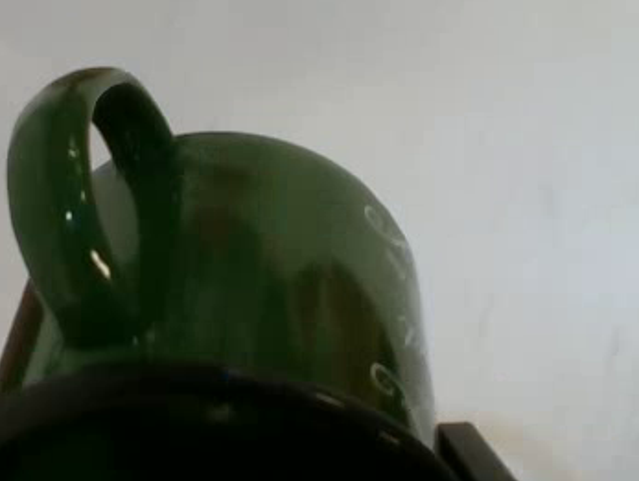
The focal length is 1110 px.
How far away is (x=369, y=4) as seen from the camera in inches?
15.61

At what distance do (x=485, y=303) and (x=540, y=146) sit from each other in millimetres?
56

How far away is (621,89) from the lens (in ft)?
1.270

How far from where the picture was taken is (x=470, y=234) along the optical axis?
0.385 metres

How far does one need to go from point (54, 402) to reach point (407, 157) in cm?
27.3

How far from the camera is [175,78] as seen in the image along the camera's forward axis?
39.9 centimetres

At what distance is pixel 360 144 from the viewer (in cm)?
39.1

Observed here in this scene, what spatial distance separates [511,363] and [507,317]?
1.6 centimetres

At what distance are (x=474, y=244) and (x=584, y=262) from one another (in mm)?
36

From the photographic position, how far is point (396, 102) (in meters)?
0.392

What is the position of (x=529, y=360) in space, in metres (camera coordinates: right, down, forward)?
(0.070, 0.040, 0.380)

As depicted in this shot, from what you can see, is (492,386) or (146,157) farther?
(492,386)

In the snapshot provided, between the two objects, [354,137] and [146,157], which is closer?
[146,157]

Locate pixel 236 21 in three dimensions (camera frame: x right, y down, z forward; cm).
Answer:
(-3.0, -7.8, 40.0)

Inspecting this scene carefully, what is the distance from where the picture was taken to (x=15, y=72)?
0.404 metres

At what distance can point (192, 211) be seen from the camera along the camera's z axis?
0.162 metres

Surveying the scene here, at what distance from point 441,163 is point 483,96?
27 mm

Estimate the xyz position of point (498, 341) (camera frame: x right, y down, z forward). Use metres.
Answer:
(0.060, 0.034, 0.381)

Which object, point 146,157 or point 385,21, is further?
point 385,21

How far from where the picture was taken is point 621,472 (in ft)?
1.228

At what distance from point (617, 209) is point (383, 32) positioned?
0.099m
